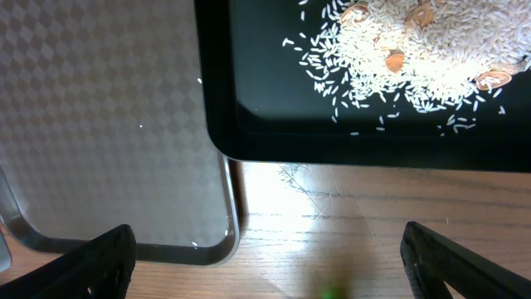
What lateral offset do the fingertips have to make up to be aligned with the shallow glossy black rectangular tray seen at column 274, row 124? A rough figure will do.
Answer:
Right 8 mm
Is the shallow glossy black rectangular tray seen at column 274, row 124 still farther away than 300 mm along the line the tool tip is pointing?
A. Yes
B. No
Answer:
B
